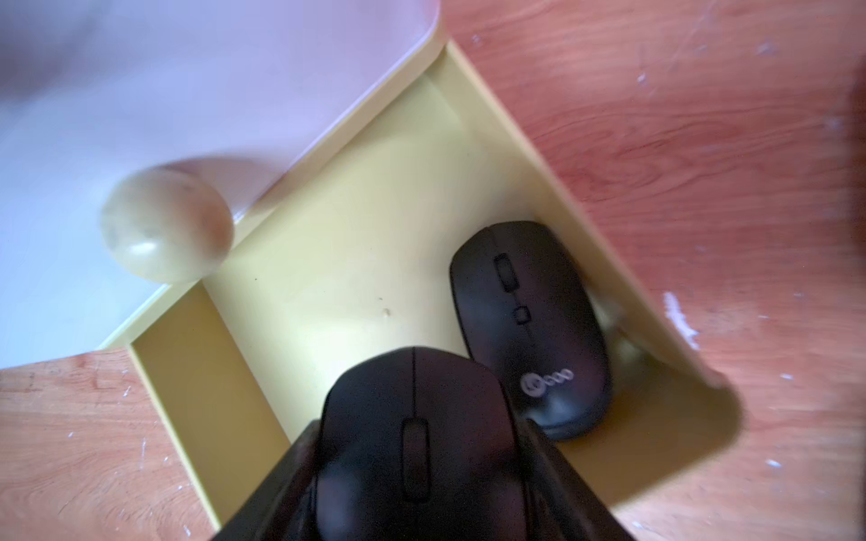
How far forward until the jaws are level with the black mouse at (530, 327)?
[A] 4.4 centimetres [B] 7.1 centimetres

A

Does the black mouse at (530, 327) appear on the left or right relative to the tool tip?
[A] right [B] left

A

